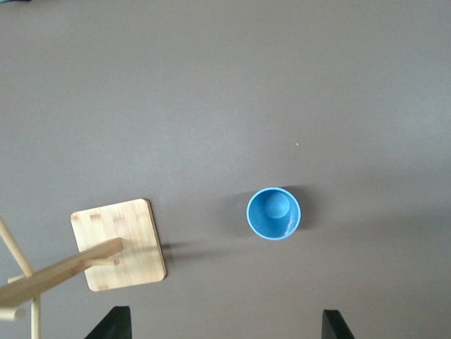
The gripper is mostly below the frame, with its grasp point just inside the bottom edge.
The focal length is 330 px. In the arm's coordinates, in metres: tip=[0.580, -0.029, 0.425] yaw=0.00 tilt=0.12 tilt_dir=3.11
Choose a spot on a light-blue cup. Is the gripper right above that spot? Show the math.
Light-blue cup: at (273, 210)
Spot straight below the gripper: (270, 220)
Error right in the picture ≈ 0.006 m
Error up in the picture ≈ 0.016 m
Picture right, in the arm's axes = (cos(yaw), sin(yaw)) = (cos(0.00), sin(0.00)) = (1.000, 0.000)
Picture up, in the arm's axes = (-sin(yaw), cos(yaw)) = (0.000, 1.000)
Move = error right × picture right + error up × picture up = 0.006 × (1.000, 0.000) + 0.016 × (0.000, 1.000) = (0.006, 0.016) m
Target = tip + move = (0.580, -0.029) + (0.006, 0.016) = (0.586, -0.013) m
Distance to move = √(0.006² + 0.016²) = 0.017 m
Lined up (within 0.02 m)? 0.017 < 0.02, so yes
